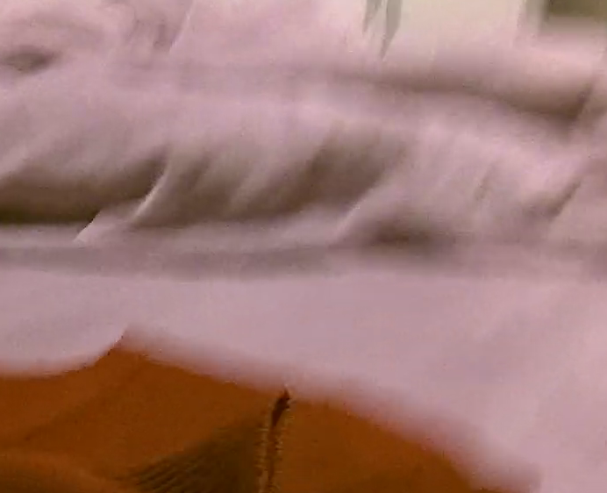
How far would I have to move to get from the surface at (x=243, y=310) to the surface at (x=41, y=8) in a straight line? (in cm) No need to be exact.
roughly 60 cm
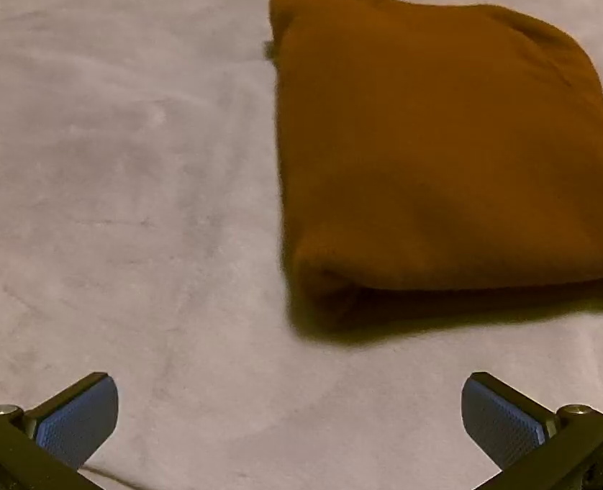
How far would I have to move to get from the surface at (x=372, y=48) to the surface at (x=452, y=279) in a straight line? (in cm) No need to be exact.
roughly 15 cm
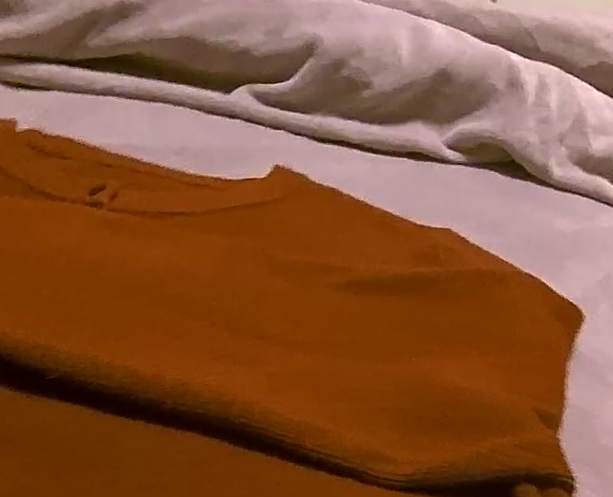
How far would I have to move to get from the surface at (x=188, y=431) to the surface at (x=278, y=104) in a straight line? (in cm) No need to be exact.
roughly 38 cm
